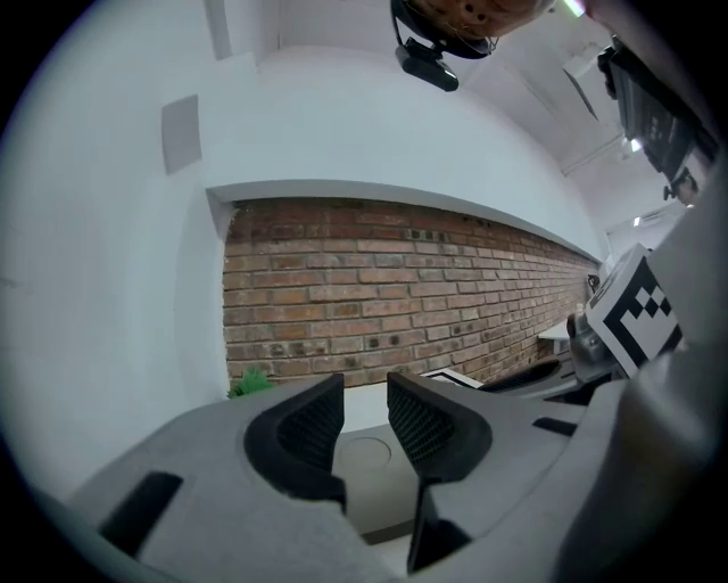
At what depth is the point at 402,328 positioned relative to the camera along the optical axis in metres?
0.614

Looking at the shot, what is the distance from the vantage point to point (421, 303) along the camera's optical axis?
25.36 inches

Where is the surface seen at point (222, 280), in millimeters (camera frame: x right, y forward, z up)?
(-484, 487, 36)

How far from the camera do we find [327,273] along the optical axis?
577mm

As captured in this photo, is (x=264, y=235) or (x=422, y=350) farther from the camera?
(x=422, y=350)

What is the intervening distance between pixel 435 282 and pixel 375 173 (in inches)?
18.32

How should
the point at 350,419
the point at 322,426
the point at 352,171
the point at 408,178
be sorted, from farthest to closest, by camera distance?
the point at 408,178 → the point at 352,171 → the point at 350,419 → the point at 322,426

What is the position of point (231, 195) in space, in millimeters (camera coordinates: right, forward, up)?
(-441, 441, 319)

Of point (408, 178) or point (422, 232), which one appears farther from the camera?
point (422, 232)

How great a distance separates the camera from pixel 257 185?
427mm

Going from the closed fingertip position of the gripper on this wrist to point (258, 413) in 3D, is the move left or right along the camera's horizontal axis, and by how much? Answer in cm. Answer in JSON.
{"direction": "left", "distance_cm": 4.8}

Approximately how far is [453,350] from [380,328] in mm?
342

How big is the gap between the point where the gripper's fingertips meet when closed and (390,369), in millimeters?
533

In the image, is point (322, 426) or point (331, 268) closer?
point (322, 426)

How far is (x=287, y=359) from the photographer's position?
1.673ft

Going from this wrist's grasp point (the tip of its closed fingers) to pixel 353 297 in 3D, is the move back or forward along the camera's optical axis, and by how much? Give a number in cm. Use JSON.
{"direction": "forward", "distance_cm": 47.7}

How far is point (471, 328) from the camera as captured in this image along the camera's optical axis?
0.687m

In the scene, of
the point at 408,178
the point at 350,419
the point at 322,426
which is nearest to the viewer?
the point at 322,426

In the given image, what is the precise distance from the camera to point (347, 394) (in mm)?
494

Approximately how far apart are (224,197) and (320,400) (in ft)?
2.250

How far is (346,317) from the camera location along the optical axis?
22.57 inches

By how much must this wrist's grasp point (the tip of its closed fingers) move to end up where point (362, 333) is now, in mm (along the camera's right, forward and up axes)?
(-15, 469, -91)

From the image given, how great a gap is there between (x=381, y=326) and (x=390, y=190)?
0.477 m

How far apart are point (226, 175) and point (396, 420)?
686 millimetres

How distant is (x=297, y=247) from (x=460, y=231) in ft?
2.391

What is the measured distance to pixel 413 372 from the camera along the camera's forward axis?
0.600 metres

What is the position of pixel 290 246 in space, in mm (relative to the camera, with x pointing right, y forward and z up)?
(-256, 559, 155)
